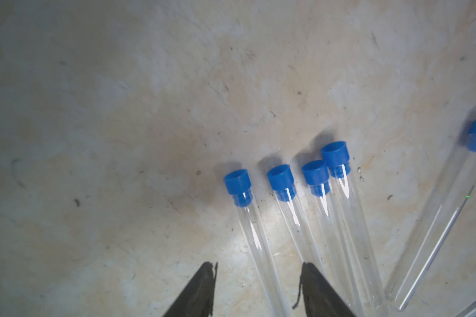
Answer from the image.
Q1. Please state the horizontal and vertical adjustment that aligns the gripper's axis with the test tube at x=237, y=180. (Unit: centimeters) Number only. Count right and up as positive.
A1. (-0.9, 3.3)

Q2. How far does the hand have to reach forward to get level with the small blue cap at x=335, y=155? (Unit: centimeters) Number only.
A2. 3.8

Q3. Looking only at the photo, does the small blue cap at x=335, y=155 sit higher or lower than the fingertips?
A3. higher

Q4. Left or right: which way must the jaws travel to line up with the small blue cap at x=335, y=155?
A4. right

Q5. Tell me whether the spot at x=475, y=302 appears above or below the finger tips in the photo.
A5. below

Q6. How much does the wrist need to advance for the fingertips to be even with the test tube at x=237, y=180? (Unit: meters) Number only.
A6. 0.030

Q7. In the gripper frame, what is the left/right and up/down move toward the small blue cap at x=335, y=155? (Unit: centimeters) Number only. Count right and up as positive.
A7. (5.1, 4.5)

